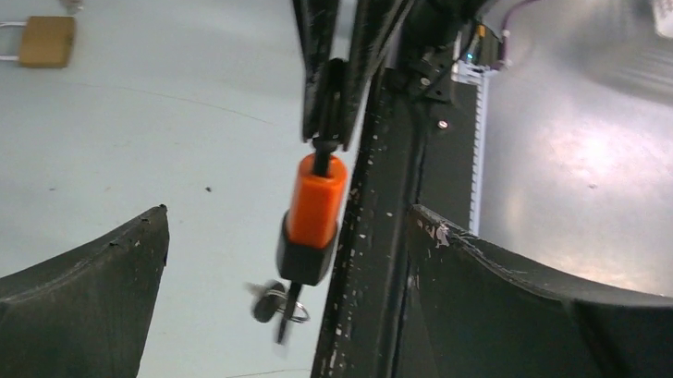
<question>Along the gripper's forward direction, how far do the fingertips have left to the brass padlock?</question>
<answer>I'd say 33 cm.</answer>
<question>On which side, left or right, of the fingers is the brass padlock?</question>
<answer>Left!</answer>
